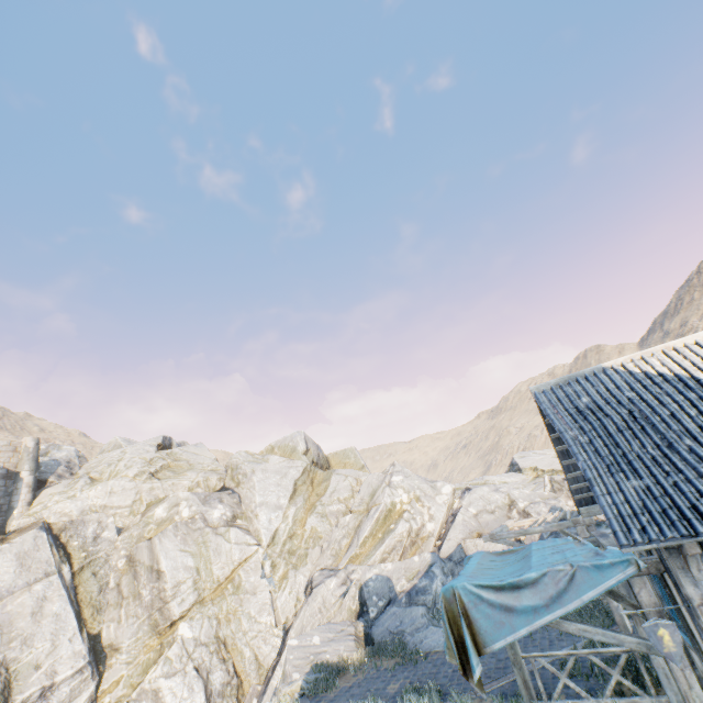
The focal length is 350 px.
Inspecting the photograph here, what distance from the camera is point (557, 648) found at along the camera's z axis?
33.4 ft

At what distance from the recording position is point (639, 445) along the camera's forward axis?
618cm

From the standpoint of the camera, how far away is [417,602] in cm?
1526

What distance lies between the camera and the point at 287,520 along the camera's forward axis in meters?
24.0

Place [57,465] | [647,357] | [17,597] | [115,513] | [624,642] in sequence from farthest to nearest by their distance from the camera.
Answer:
[57,465] → [115,513] → [17,597] → [647,357] → [624,642]

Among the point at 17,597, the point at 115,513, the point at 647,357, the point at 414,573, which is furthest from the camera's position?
the point at 115,513

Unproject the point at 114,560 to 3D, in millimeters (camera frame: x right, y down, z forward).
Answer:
(-15289, 13515, 22703)

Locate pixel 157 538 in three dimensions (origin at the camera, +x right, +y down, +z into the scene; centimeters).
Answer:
(-1239, 1197, 2247)

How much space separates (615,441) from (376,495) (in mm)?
18719

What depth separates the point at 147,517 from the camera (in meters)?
24.4

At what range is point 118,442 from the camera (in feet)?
114

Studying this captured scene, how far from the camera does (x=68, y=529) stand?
2314cm

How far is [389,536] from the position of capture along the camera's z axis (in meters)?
19.6

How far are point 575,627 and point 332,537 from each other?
19.1 m

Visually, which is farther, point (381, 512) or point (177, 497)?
point (177, 497)

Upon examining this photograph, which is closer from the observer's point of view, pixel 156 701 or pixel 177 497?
pixel 156 701

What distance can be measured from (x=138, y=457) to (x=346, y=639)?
75.5 ft

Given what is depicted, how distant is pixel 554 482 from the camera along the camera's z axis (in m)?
21.1

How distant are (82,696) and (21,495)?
12695mm

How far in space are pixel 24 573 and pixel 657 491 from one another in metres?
29.5

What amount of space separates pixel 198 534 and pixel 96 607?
630 centimetres

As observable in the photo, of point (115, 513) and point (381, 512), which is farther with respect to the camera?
point (115, 513)

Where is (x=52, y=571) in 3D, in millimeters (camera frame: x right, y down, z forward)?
(-17497, 12874, 20547)
